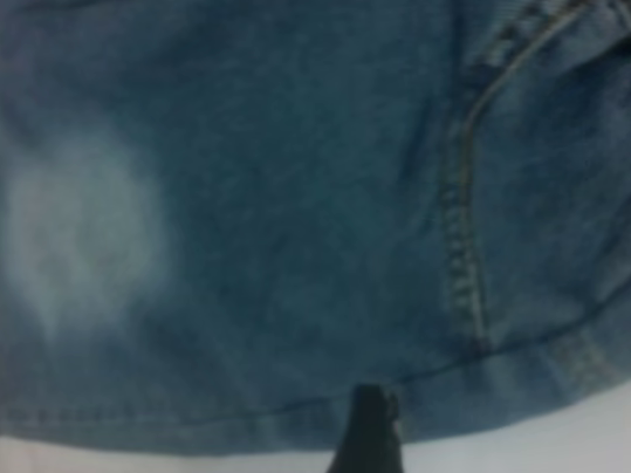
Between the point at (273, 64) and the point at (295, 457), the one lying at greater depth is the point at (295, 457).
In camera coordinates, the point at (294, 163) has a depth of 29 cm.
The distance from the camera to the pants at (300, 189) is 29 cm.
